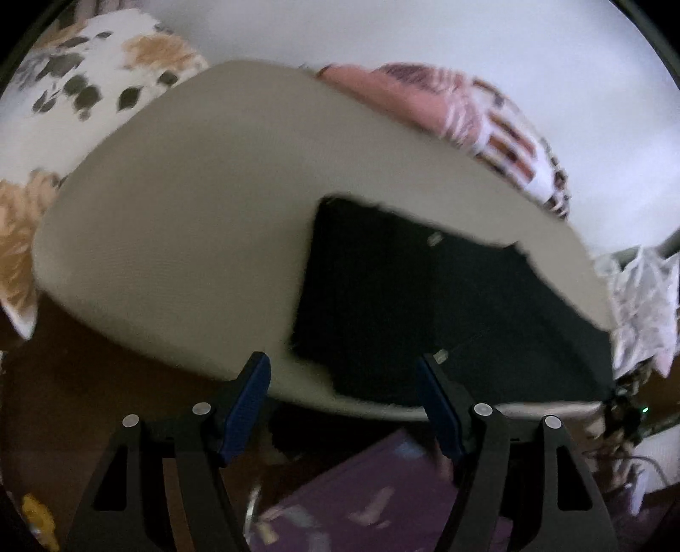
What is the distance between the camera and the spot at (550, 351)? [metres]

0.290

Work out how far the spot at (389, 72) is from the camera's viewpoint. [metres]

0.448

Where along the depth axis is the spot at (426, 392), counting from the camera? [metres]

0.096

